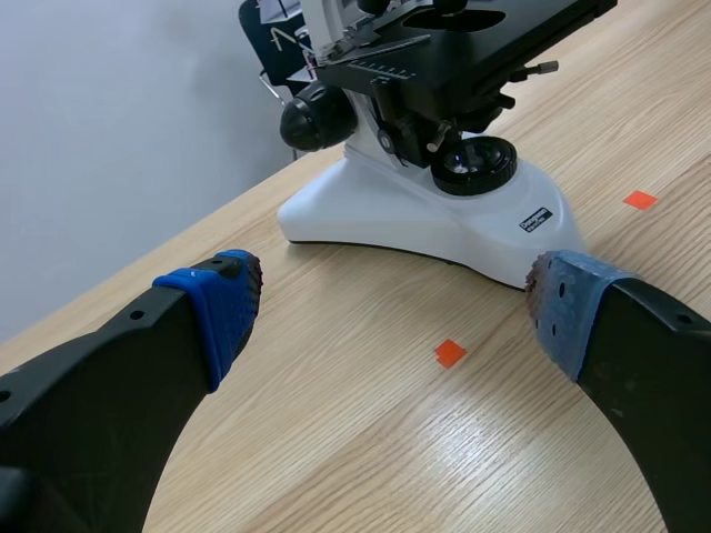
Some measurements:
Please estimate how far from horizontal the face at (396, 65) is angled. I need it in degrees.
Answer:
2
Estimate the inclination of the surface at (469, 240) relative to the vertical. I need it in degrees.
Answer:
6
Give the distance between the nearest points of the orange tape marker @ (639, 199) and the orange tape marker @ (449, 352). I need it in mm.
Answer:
199
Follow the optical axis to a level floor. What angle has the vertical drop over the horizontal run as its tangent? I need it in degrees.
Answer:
41
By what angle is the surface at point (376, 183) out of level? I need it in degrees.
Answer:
25
